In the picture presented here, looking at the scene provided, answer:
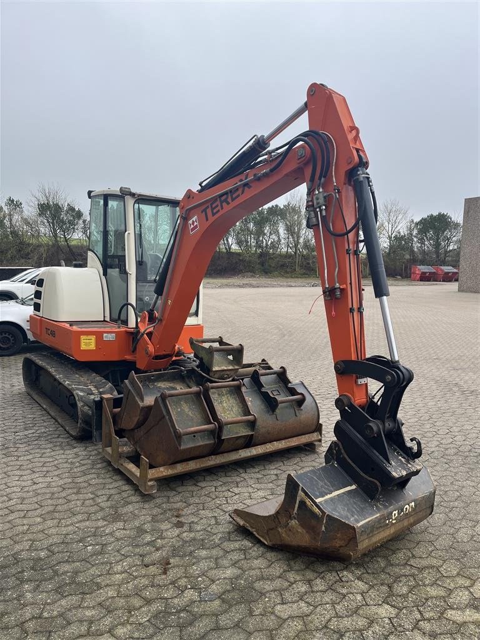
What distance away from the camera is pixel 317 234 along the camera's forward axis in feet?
11.6

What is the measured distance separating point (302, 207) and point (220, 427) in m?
46.6

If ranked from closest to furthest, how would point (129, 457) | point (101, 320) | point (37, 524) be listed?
point (37, 524), point (129, 457), point (101, 320)

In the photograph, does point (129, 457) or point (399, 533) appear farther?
point (129, 457)

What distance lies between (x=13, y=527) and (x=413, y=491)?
9.42 feet

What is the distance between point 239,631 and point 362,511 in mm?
1004

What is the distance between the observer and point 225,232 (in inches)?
178

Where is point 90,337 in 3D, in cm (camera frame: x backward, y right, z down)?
(-546, -171, 20)

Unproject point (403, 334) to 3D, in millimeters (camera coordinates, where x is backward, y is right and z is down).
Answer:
(-13914, 4756, 409)

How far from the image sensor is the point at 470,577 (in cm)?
302

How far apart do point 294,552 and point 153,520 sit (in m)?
1.10

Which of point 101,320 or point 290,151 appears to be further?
point 101,320

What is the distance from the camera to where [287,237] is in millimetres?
48750

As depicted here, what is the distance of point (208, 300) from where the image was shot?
23.8 metres

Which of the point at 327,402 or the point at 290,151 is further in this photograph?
the point at 327,402

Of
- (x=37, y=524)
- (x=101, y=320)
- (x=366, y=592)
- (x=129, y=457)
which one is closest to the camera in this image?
(x=366, y=592)

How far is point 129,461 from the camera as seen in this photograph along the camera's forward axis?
4395 millimetres

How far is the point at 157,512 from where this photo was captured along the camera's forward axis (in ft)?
12.3

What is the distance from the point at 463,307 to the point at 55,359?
816 inches

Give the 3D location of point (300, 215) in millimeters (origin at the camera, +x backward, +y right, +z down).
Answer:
(-47156, 6010, -10325)

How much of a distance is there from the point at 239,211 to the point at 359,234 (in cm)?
123

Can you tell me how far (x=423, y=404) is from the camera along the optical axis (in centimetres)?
688

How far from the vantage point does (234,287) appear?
34812 mm
